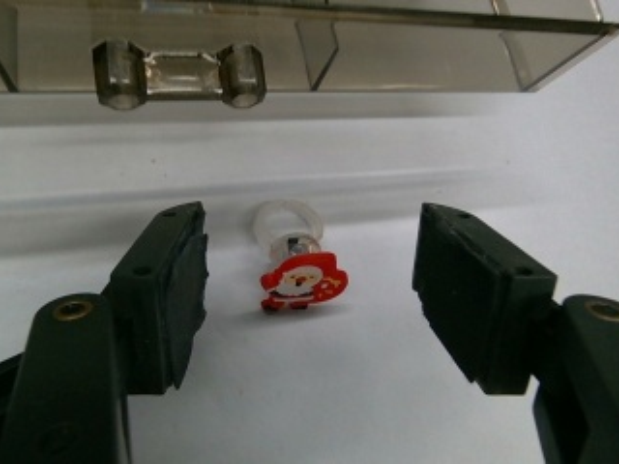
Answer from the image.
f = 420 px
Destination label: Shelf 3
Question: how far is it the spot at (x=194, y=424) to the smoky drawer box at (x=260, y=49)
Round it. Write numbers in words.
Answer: four inches

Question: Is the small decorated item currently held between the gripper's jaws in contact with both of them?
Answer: No, neither jaw is touching it.

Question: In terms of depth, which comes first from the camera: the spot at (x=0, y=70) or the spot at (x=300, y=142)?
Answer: the spot at (x=0, y=70)

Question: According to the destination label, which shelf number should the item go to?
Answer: Shelf 3.

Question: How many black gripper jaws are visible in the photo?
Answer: Two jaws.

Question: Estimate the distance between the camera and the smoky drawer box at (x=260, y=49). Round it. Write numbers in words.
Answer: four inches

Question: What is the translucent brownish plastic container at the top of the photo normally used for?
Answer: Storing small items.

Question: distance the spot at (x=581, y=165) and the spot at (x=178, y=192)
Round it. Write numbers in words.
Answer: six inches

